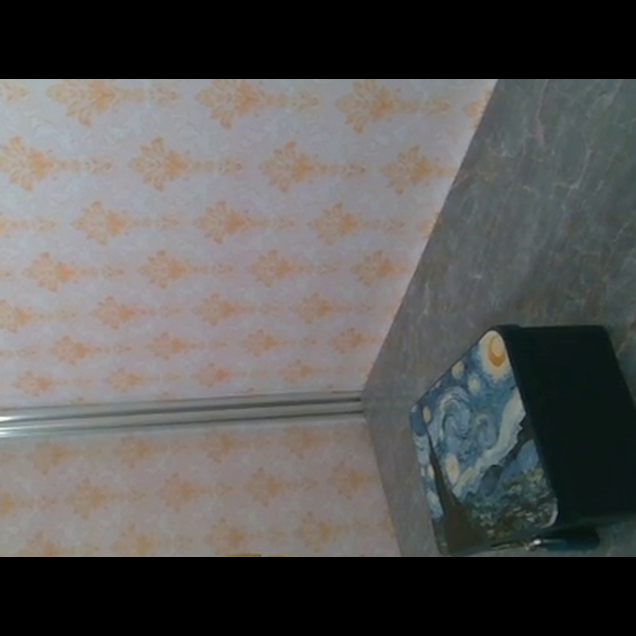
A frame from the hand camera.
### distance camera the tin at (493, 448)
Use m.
The tin at (493, 448) lies at roughly 0.408 metres from the camera.

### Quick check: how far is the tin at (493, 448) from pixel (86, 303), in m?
The tin at (493, 448) and pixel (86, 303) are 0.501 metres apart.

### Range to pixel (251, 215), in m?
Looking through the camera, pixel (251, 215) is about 0.644 metres away.

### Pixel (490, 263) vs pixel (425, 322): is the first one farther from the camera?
no

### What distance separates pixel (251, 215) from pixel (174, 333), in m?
The estimated distance from pixel (174, 333) to pixel (251, 215) is 0.215 metres.

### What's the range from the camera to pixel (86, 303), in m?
From the viewpoint of this photo, pixel (86, 303) is 0.703 metres away.

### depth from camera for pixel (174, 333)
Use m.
Along the camera's viewing axis, pixel (174, 333) is 0.774 metres out.

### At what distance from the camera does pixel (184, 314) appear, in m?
Relative to the camera, pixel (184, 314) sits at a depth of 0.749 metres.

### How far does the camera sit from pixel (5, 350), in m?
From the lens, pixel (5, 350) is about 0.742 metres away.

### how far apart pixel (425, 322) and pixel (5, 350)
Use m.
The vector from pixel (425, 322) to pixel (5, 350) has a length of 0.521 metres.

